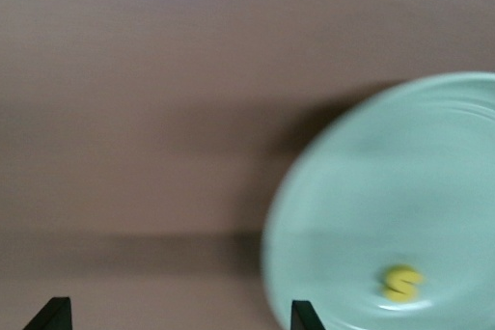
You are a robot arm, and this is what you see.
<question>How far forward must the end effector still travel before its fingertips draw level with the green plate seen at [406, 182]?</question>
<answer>Around 0.06 m.</answer>
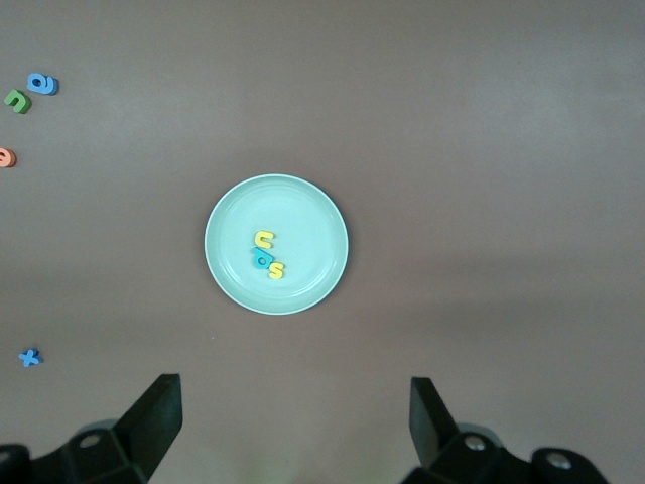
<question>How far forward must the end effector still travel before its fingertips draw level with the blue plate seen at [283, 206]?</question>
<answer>Around 0.40 m.</answer>
